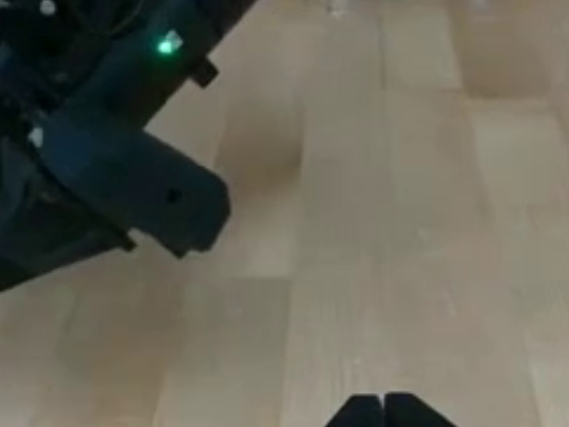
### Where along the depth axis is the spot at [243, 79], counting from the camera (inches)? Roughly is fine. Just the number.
20

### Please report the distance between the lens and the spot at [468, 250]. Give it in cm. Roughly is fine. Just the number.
34

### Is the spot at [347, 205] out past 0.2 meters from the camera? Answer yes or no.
Yes.

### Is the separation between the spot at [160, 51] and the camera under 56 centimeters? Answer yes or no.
Yes.

